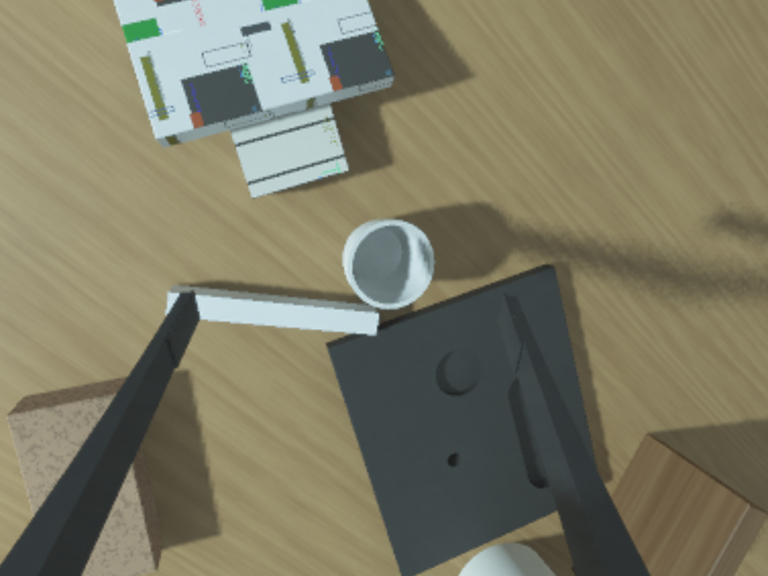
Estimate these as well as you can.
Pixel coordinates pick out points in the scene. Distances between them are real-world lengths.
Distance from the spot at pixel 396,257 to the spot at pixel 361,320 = 1.6 in
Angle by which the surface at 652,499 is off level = 90°
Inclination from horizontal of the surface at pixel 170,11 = 19°
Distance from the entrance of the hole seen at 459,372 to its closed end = 0.2 in
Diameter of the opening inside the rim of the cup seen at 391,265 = 1.6 in
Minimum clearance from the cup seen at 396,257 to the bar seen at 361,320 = 0.4 in
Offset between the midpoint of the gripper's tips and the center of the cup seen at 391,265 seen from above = 1.4 in
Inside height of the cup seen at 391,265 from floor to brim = 1.3 in
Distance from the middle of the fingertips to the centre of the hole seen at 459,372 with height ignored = 4.5 in
